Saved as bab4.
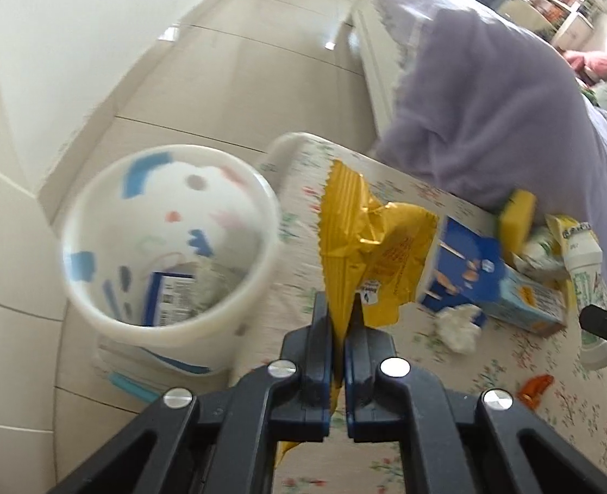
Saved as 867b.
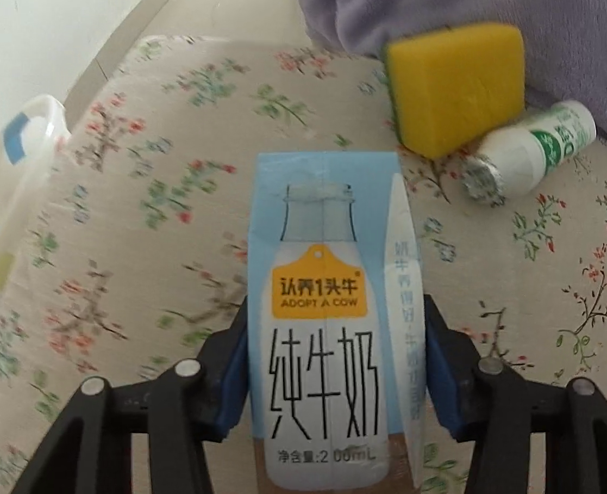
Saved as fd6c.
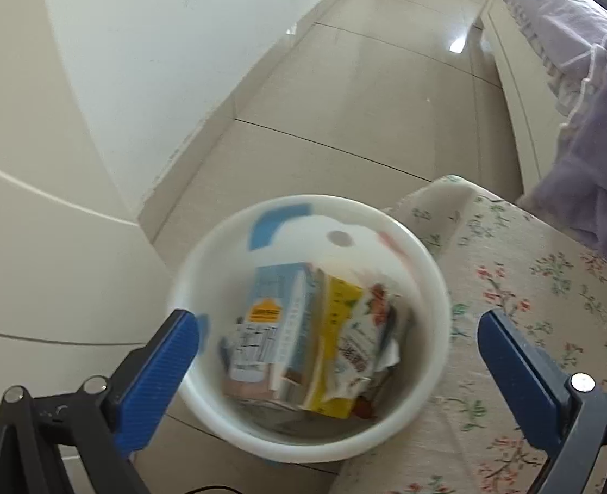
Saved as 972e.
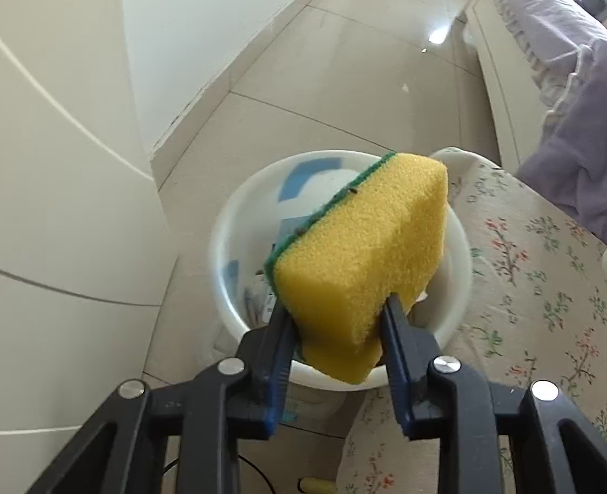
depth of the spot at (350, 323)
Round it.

4 in

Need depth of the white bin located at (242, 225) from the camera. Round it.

10 in

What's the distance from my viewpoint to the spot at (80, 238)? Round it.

8 in

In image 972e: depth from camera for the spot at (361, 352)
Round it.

4 in

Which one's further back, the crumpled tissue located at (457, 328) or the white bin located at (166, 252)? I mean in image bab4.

the white bin

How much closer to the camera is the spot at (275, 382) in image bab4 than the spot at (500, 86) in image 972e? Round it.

27 in

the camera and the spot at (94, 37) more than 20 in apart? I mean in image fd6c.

no

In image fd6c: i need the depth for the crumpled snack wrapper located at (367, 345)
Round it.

9 in

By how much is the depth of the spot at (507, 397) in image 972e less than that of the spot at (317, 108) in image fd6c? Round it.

27 in

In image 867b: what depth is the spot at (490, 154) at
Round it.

6 in

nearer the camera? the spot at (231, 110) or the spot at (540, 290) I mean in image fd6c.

the spot at (540, 290)

